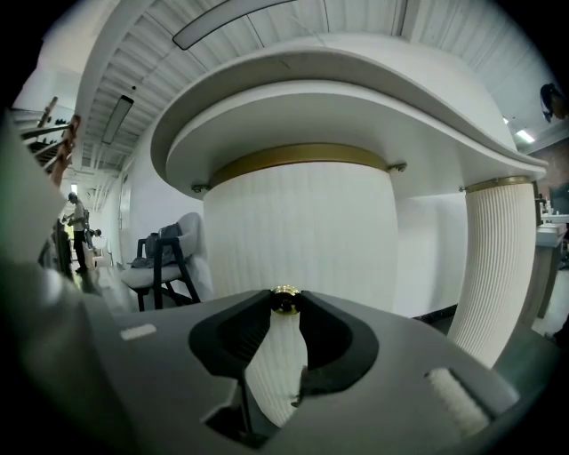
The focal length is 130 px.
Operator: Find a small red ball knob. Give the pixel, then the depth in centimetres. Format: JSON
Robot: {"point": null, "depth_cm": null}
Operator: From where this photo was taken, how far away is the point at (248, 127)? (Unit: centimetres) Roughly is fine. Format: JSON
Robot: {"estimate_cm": 9}
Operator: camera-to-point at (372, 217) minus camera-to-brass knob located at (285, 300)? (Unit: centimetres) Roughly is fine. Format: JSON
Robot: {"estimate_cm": 2}
